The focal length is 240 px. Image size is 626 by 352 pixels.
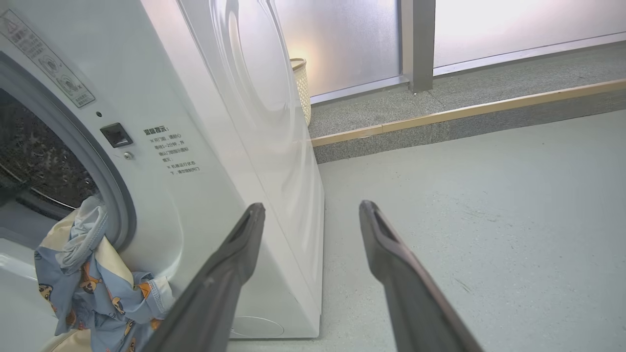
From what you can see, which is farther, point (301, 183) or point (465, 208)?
point (465, 208)

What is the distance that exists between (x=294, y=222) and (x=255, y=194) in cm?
15.6

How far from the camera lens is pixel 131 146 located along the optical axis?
239 millimetres

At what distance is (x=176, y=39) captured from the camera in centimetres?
18.3

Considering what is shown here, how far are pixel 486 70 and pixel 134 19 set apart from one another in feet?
4.439

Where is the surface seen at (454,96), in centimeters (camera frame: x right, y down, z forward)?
(58.1, -31.6, 95.8)

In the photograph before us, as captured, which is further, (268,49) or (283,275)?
(268,49)

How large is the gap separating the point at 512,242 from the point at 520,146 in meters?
0.444

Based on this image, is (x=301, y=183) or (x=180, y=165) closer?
(x=180, y=165)

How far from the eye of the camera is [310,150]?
0.684 metres

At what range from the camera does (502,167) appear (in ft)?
2.497

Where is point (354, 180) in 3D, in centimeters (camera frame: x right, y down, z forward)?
(16.3, 2.1, 88.7)

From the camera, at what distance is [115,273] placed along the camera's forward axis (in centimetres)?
31.4

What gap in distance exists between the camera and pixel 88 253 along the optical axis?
317 millimetres

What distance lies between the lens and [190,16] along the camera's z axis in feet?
0.661

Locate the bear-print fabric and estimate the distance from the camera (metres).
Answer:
(88, 288), 0.328 metres

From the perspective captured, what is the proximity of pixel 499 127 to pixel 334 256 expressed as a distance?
812 mm

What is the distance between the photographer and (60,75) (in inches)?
7.83
